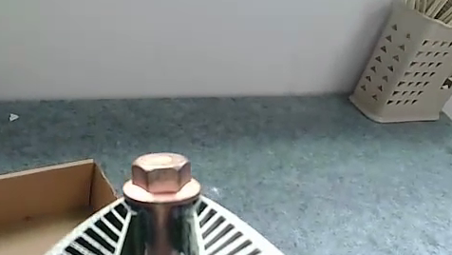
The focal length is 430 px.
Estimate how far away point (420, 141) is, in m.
0.618
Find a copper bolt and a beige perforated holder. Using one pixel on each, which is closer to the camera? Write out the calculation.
Copper bolt: pixel (162, 185), depth ≈ 12.0 cm
Beige perforated holder: pixel (422, 52), depth ≈ 56.3 cm
Depths: 12.0 < 56.3
Closer to the camera: copper bolt
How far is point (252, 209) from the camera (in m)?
0.424
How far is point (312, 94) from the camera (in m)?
0.659
